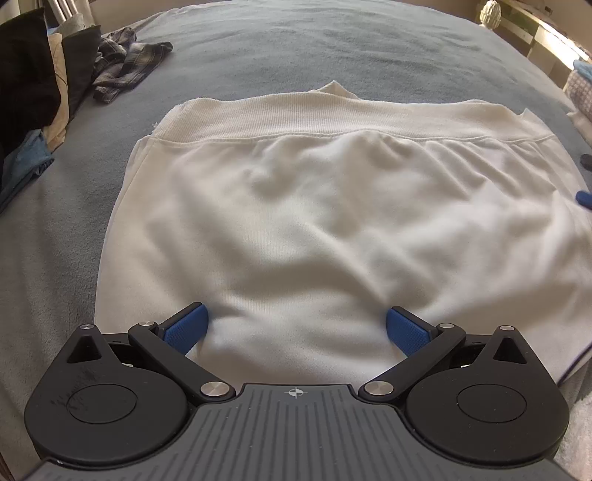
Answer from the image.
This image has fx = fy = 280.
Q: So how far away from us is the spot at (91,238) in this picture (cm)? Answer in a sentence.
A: Relative to the camera, the spot at (91,238) sits at a depth of 17.0 centimetres.
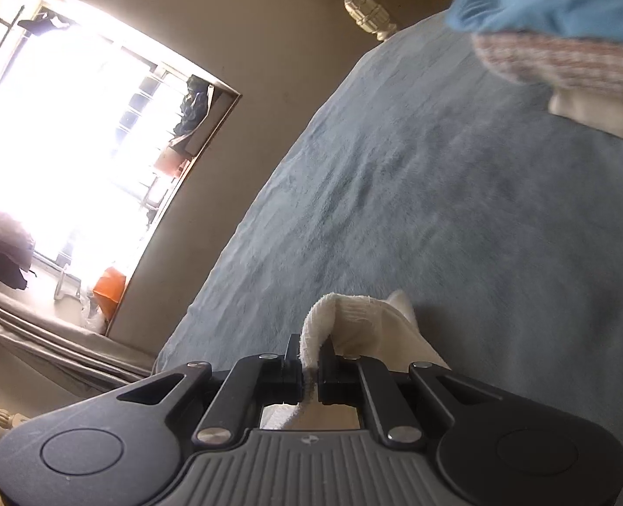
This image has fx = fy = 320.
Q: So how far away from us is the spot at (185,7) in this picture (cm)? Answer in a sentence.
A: Relative to the camera, the spot at (185,7) sits at a depth of 99.2 centimetres.
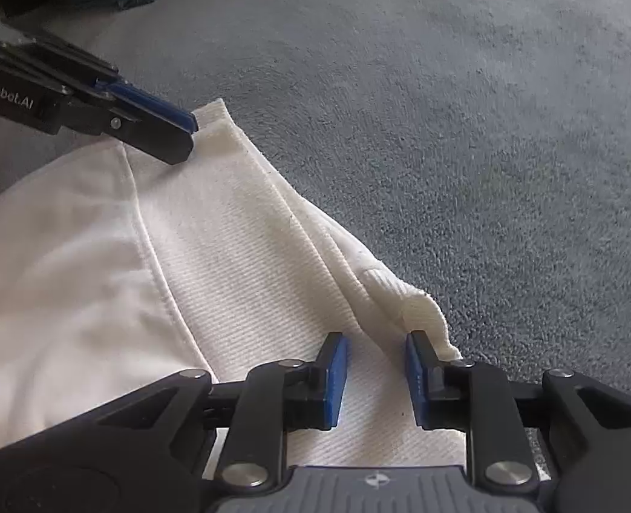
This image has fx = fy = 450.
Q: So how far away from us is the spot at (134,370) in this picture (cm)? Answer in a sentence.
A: Relative to the camera, the spot at (134,370) sits at a depth of 14.2 centimetres.
